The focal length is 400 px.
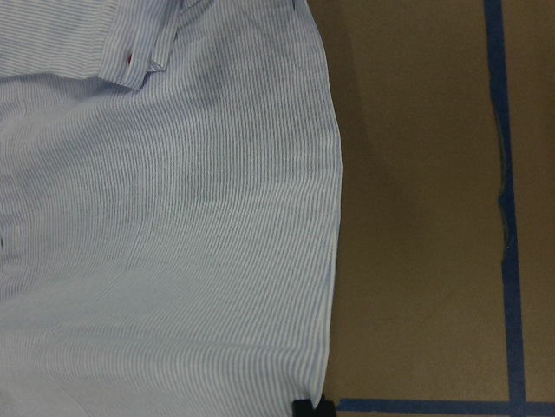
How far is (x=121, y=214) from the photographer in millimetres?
316

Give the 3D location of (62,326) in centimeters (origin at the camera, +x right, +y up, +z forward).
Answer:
(-14.8, -8.1, 27.4)

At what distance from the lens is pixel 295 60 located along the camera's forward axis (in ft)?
0.884

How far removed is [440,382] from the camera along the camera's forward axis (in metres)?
0.274

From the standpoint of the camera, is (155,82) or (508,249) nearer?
(508,249)

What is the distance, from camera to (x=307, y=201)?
0.882ft

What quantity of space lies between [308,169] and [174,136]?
103 mm

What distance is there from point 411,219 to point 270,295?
107 mm

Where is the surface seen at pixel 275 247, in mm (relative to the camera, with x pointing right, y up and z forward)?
(-2, -26, 261)

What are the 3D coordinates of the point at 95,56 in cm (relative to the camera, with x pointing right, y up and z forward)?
(-13.8, 11.3, 30.2)

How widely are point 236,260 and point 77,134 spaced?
16.6 cm

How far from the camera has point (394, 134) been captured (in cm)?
26.1

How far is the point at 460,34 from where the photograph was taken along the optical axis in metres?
0.246

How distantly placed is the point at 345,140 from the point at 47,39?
0.805ft

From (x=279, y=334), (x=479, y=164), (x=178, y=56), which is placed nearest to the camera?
(x=279, y=334)

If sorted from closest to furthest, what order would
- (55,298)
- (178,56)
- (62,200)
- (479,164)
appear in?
(479,164)
(178,56)
(55,298)
(62,200)

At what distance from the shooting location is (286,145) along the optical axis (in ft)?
0.909

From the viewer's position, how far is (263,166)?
28.3 cm

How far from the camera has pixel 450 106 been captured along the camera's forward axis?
25.1 cm

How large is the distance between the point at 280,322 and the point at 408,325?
10.9 cm

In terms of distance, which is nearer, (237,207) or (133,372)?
(133,372)

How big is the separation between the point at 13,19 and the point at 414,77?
0.311 m

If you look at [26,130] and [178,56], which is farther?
[26,130]
